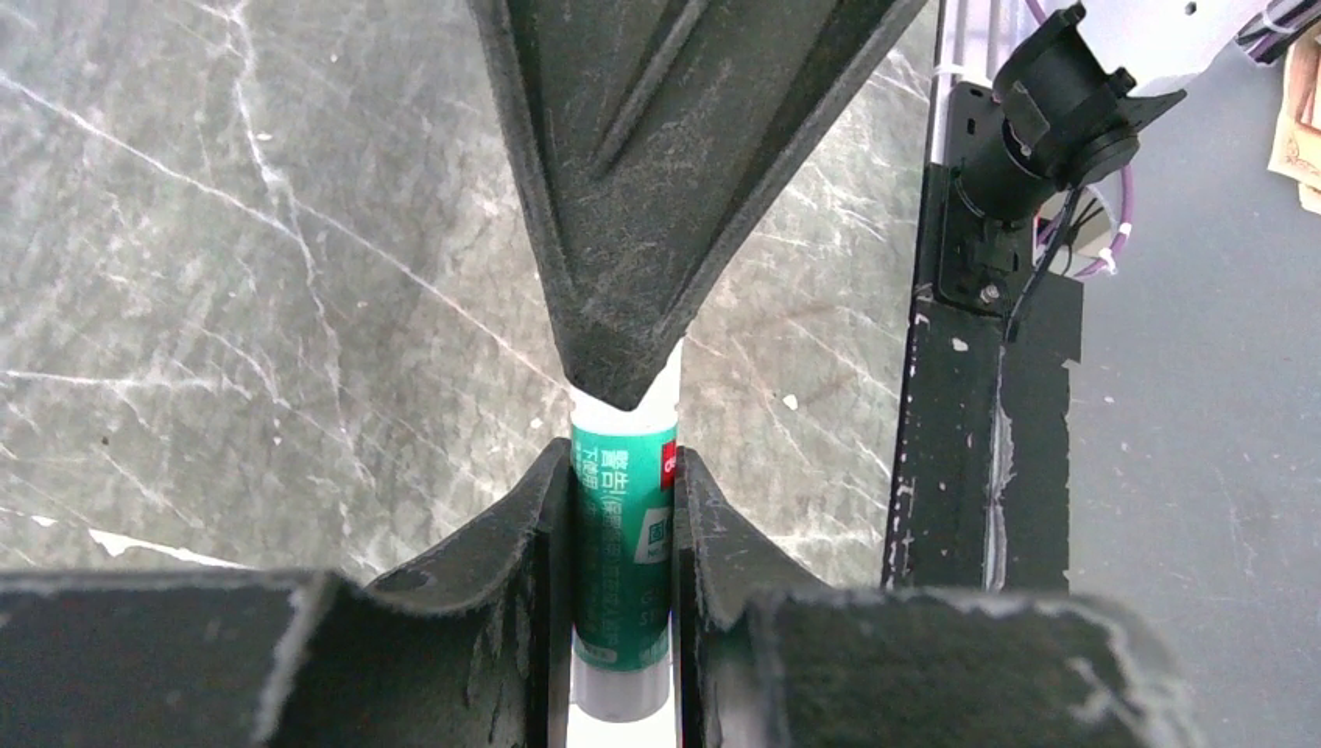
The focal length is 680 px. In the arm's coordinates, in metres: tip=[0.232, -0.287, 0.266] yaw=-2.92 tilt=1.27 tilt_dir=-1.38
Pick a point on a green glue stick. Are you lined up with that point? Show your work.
Green glue stick: pixel (623, 547)
Spot straight below the gripper: (631, 457)
Error right in the image ~ -0.005 m
Error up in the image ~ -0.027 m
Image right, in the arm's axes = (cos(yaw), sin(yaw)) = (cos(-2.92), sin(-2.92)) = (-0.976, -0.220)
Image up, in the arm's axes = (-sin(yaw), cos(yaw)) = (0.220, -0.976)
Move = error right * image right + error up * image up = -0.005 * (-0.976, -0.220) + (-0.027) * (0.220, -0.976) = (-0.001, 0.027) m
Goal = tip + move = (0.232, -0.287) + (-0.001, 0.027) = (0.231, -0.260) m
Length of the move = sqrt((-0.001)**2 + 0.027**2) = 0.027 m
Lined up (within 0.02 m)? 0.027 >= 0.02, so no
